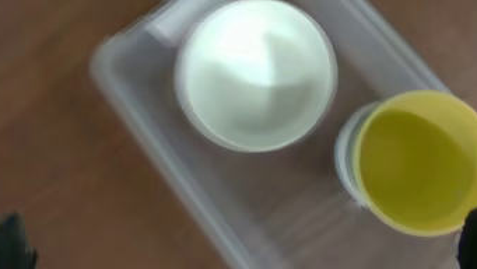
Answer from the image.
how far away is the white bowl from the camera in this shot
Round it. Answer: 0.38 meters
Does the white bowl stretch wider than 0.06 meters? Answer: yes
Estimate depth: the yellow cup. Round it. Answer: 0.28 meters
